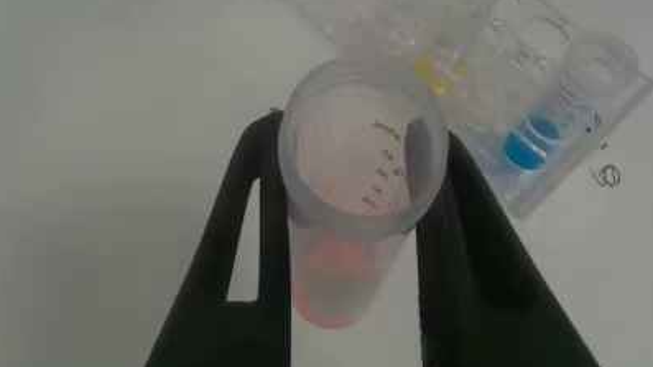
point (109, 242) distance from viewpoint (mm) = 330
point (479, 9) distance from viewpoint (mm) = 307
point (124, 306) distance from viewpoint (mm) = 315
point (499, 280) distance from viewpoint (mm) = 86
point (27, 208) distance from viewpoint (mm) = 337
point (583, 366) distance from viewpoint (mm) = 73
